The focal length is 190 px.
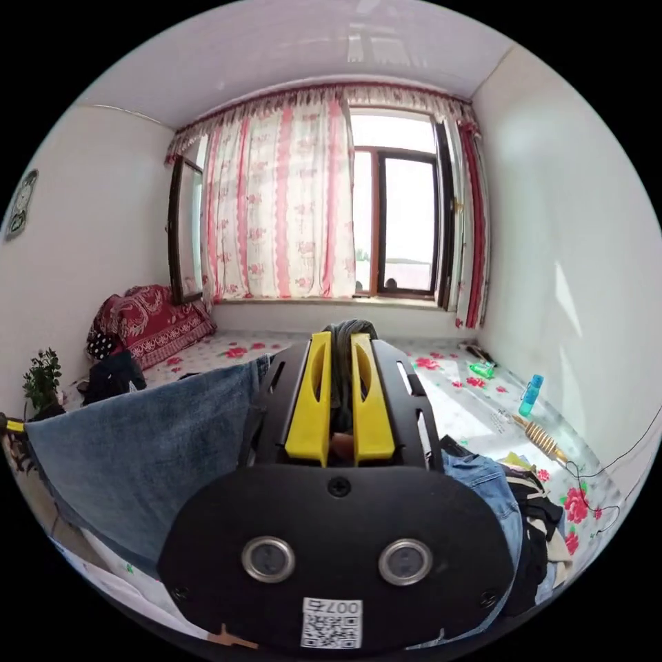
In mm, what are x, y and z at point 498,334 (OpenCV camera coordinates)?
(1491, -35, 1361)

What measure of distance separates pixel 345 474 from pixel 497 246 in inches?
81.33

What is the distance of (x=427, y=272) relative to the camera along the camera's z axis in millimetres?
1776

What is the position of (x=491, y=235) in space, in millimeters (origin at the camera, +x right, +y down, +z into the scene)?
(1454, -943, 1267)

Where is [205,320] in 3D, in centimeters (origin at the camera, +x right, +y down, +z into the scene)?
(-142.3, -20.7, 190.7)

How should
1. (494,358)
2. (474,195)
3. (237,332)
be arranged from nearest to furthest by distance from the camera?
(474,195)
(494,358)
(237,332)

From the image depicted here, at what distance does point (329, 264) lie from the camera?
1.699m

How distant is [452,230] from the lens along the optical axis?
1.156 metres

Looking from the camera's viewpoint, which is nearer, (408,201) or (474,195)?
(474,195)

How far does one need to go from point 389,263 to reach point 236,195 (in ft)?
5.554

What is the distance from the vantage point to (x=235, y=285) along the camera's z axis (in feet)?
6.085

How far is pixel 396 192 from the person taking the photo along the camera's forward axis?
1480 millimetres

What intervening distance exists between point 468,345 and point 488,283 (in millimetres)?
648

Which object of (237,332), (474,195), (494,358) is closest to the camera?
(474,195)

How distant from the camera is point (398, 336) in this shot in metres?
1.814

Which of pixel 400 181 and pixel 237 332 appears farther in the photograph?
pixel 237 332

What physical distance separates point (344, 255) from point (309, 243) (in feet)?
1.111

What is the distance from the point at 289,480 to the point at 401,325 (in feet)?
6.078

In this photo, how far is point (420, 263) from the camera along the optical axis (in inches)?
69.07

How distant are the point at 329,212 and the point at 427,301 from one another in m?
1.245

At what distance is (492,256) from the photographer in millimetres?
1329

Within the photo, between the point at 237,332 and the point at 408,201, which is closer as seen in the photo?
the point at 408,201

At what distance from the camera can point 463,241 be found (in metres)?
1.310
